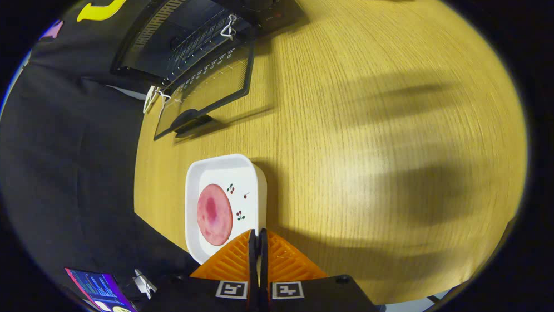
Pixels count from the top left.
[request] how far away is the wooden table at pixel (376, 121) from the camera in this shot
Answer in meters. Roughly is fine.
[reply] Approximately 0.13 meters.
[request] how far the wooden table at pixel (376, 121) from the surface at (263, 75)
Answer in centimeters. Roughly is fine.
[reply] Approximately 15 centimeters.
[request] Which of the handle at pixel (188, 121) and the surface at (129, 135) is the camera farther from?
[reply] The surface at (129, 135).
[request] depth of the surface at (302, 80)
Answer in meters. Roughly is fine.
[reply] Approximately 0.18 meters.
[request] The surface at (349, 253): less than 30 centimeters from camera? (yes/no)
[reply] Yes.
